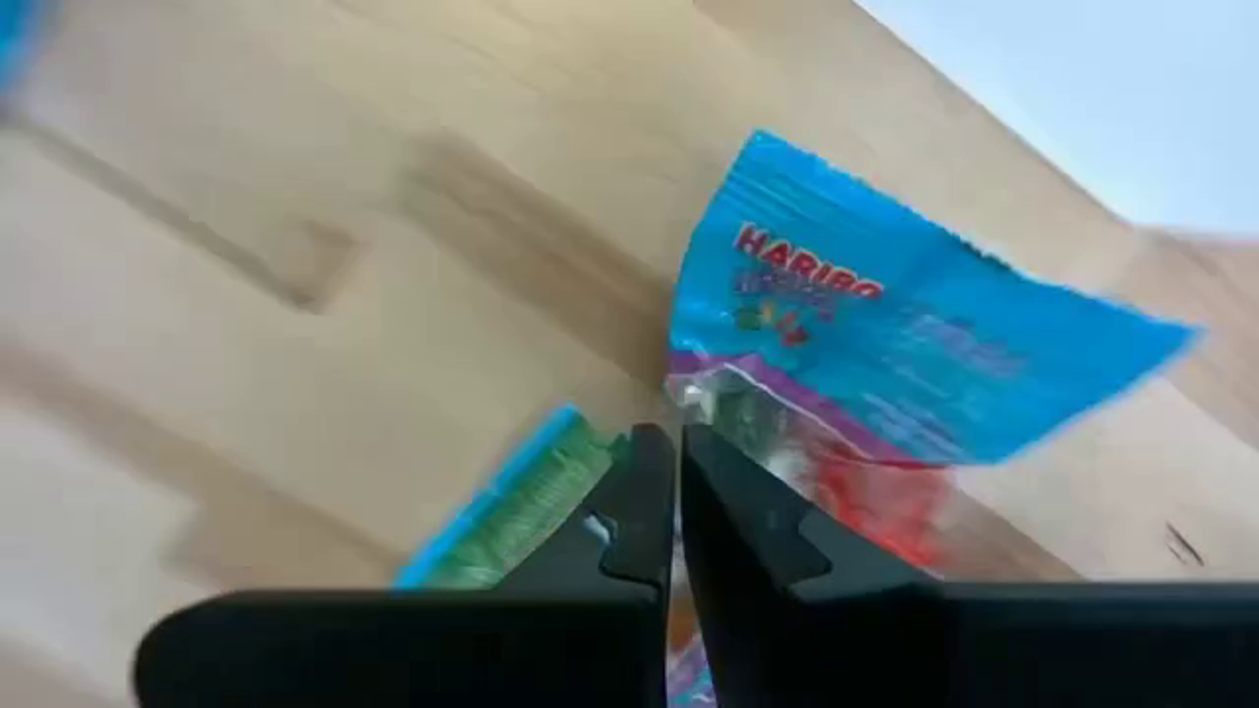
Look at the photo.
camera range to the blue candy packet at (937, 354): 0.11 meters.
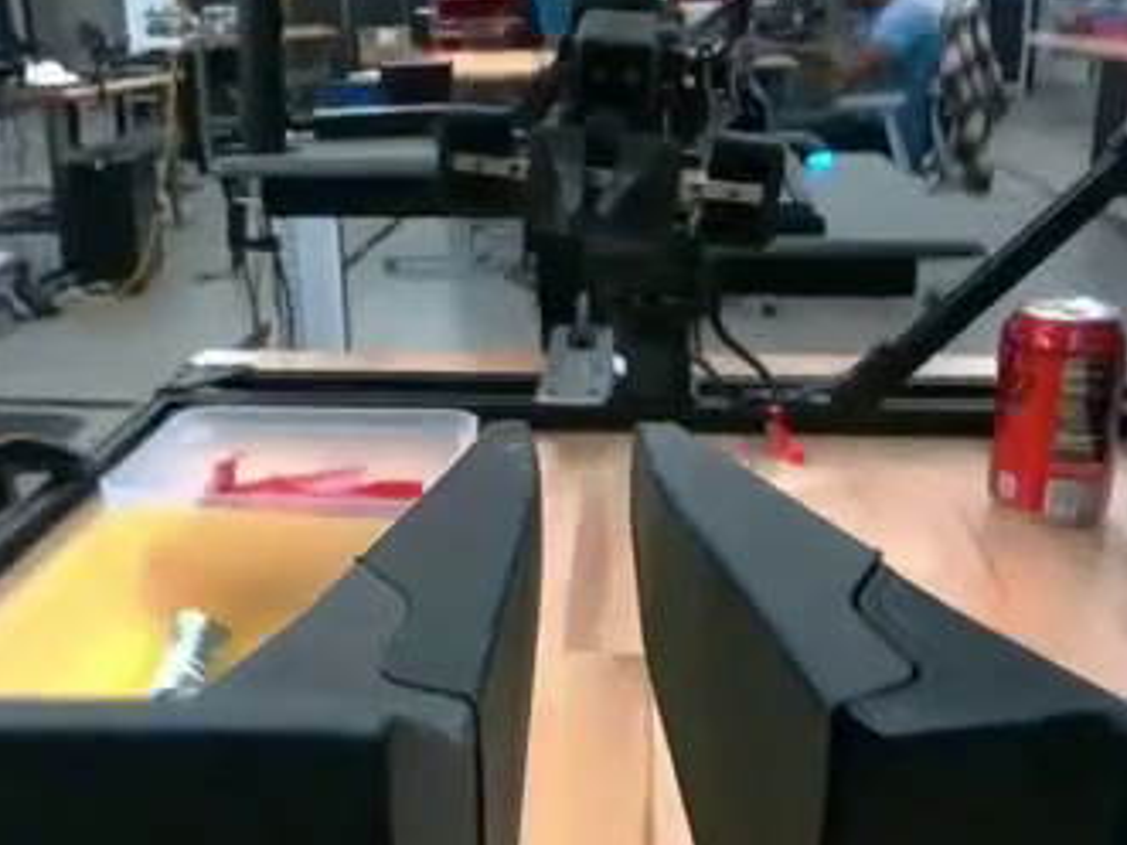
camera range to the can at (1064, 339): 0.60 meters.
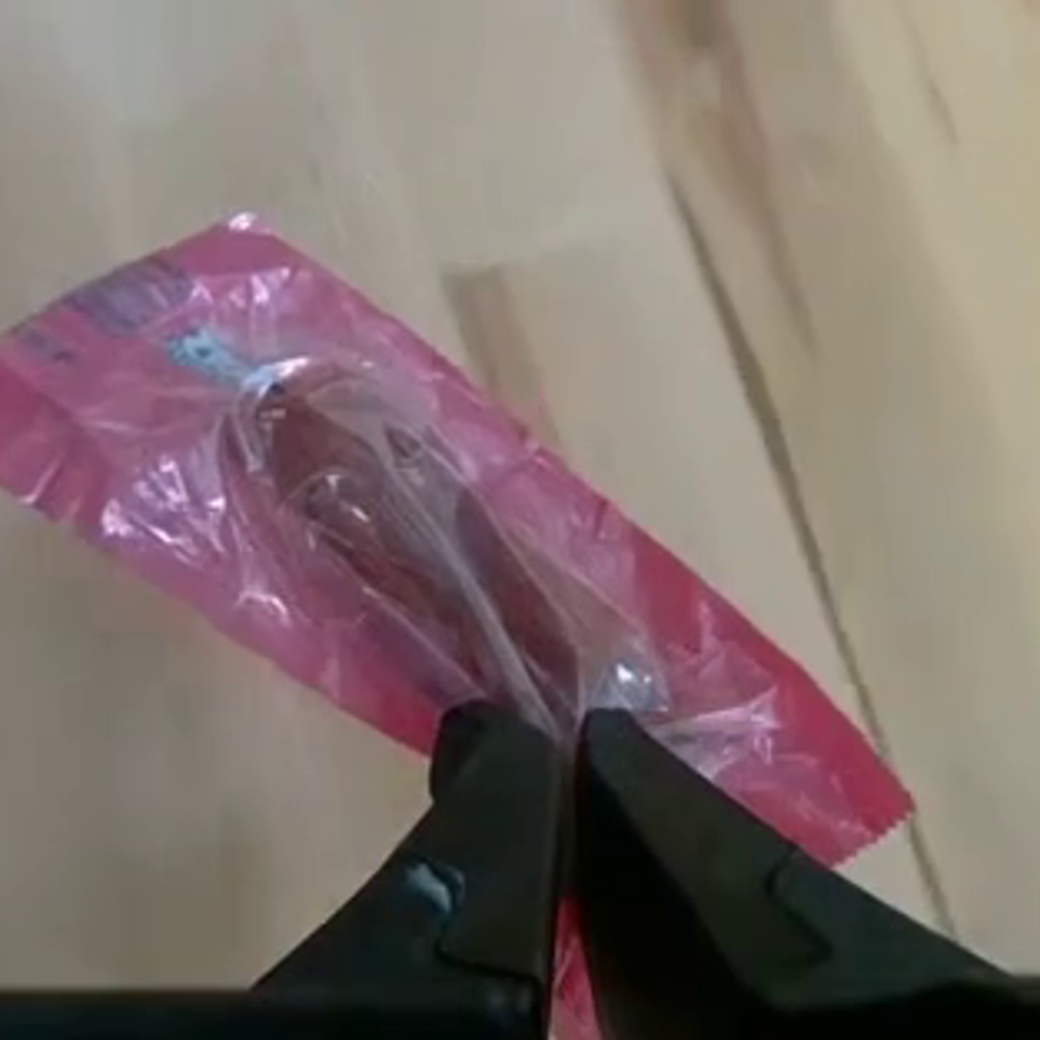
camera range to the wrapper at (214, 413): 0.12 meters.
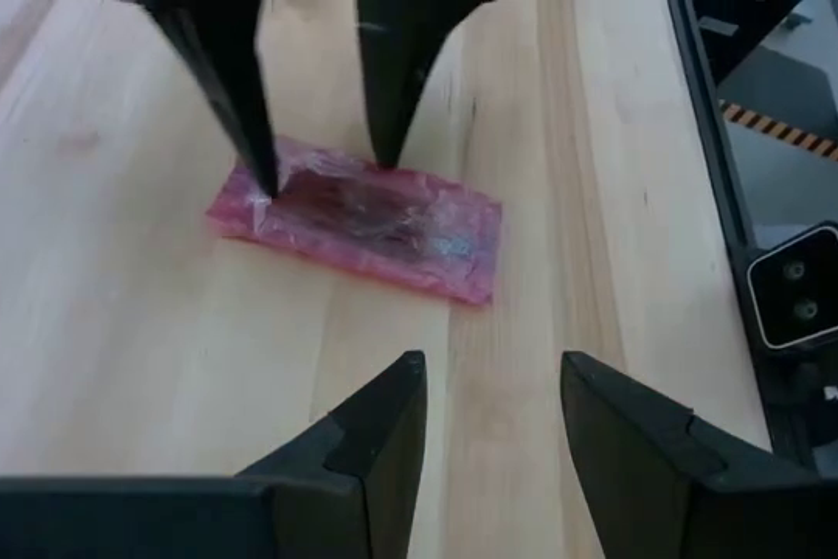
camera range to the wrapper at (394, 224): 0.20 meters.
